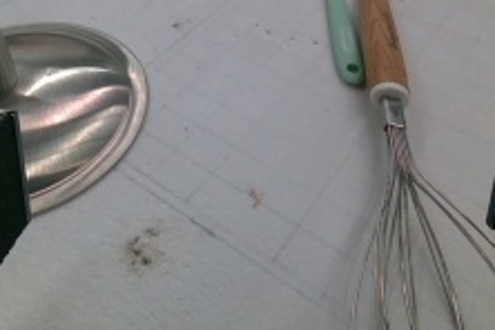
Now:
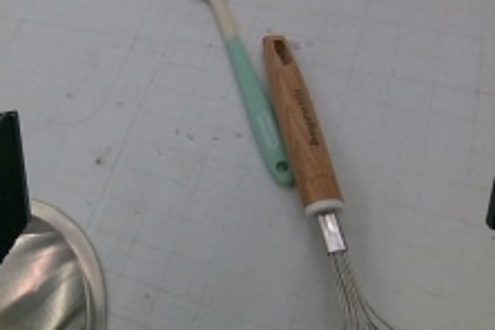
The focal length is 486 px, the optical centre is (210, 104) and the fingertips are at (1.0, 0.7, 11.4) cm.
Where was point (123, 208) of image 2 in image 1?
[186, 61]
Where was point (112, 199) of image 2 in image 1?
[178, 53]
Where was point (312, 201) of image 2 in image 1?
[381, 81]
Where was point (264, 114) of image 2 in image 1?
[346, 29]
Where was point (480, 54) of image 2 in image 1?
out of view
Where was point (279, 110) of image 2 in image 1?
[365, 23]
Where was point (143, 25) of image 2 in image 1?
out of view
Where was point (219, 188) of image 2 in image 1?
[285, 72]
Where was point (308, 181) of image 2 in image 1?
[381, 67]
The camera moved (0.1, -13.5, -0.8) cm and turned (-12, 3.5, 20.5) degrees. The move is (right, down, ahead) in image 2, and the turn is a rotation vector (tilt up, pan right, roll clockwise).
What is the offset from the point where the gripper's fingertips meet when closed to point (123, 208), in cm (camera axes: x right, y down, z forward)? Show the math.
Same point in image 1: (186, 61)
Lens distortion: small
With the camera's turn undone = (186, 61) rotated by (12, -3.5, -20.5) degrees = (122, -26)
Disparity in y = -26 - 208 = -234 px
Pixels from centre = -26 - 104 = -130 px
Depth = (focal length × move down - pixels from centre × move ahead) / disparity = (486 × (-13.5) - (-130) × (-0.8)) / (-234) = (-6561 - 104) / (-234) = -6665 / (-234) = 28.5 cm
Right of the camera = (x - centre x) × depth / focal length = (123 - 210) × 28.5 / 486 = -5.1 cm
Down from the camera = (y - centre y) × depth / focal length = (208 - 104) × 28.5 / 486 = 6.1 cm
From the fingertips = (right, down, depth) - fingertips = (-5.1, 6.1, 28.5) - (1.0, 0.7, 11.4) = (-6.1, 5.4, 17.1) cm
If I closed now, would that point be between the fingertips? no
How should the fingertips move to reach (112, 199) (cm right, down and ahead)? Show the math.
Same point in image 1: (178, 53)
Lens distortion: small
With the camera's turn undone = (178, 53) rotated by (12, -3.5, -20.5) degrees = (111, -31)
Disparity in y = -31 - 199 = -230 px
Pixels from centre = -31 - 104 = -135 px
Depth = (focal length × move down - pixels from centre × move ahead) / disparity = (486 × (-13.5) - (-135) × (-0.8)) / (-230) = (-6561 - 108) / (-230) = -6669 / (-230) = 29.0 cm
Right of the camera = (x - centre x) × depth / focal length = (112 - 210) × 29.0 / 486 = -5.8 cm
Down from the camera = (y - centre y) × depth / focal length = (199 - 104) × 29.0 / 486 = 5.7 cm
From the fingertips = (right, down, depth) - fingertips = (-5.8, 5.7, 29.0) - (1.0, 0.7, 11.4) = (-6.8, 5.0, 17.6) cm
If I closed now, would that point be between the fingertips? no
